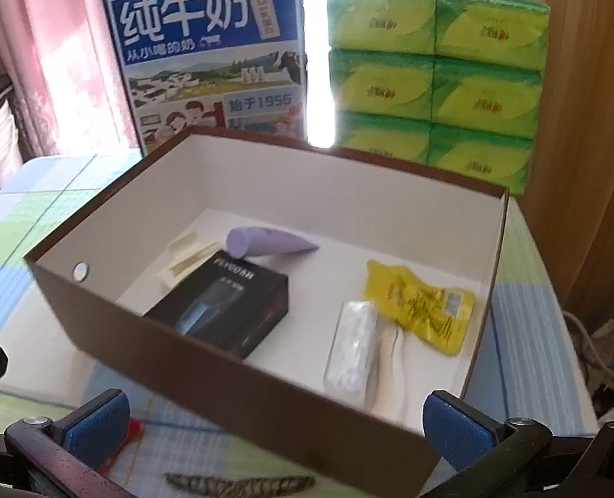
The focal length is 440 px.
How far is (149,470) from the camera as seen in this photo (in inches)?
12.06

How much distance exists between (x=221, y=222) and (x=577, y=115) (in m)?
0.565

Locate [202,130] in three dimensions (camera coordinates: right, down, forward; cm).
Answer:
(-11.4, -13.4, 48.2)

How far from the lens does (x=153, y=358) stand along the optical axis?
30.1cm

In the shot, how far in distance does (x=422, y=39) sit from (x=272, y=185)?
249mm

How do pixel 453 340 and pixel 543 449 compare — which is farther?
pixel 453 340

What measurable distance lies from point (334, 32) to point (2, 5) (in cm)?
140.4

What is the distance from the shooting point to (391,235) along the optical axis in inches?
17.93

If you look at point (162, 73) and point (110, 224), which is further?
point (162, 73)

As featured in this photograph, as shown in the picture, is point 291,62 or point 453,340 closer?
point 453,340

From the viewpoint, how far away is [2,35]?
1227 mm

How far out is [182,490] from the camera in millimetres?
294

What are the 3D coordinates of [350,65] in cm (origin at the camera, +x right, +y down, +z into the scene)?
(5.6, -22.8, 52.3)

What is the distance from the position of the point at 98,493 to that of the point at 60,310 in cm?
33.5

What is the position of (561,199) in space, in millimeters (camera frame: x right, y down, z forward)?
(448, -94, 700)

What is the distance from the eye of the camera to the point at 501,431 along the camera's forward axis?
9.0 cm

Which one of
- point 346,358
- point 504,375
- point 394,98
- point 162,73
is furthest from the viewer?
point 394,98

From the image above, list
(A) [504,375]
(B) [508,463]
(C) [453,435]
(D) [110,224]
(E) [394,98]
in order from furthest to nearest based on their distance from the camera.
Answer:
(E) [394,98] > (D) [110,224] > (A) [504,375] > (C) [453,435] > (B) [508,463]

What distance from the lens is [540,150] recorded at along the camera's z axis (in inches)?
25.42

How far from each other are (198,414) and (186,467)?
0.151 ft

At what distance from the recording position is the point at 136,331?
11.08 inches

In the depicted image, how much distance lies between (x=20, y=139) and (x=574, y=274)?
6.088 ft

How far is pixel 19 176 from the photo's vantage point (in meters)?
0.673
